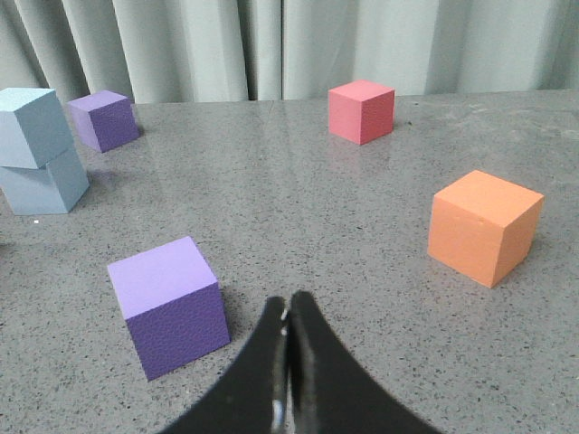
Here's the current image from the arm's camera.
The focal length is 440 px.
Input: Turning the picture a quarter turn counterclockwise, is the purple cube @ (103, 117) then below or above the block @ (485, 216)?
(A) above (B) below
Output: B
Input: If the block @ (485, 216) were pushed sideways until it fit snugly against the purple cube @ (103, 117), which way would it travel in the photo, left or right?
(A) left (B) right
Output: A
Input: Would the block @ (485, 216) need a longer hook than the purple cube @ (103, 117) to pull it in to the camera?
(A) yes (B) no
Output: B
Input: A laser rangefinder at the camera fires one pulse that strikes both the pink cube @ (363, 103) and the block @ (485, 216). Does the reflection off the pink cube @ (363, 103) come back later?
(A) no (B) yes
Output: B
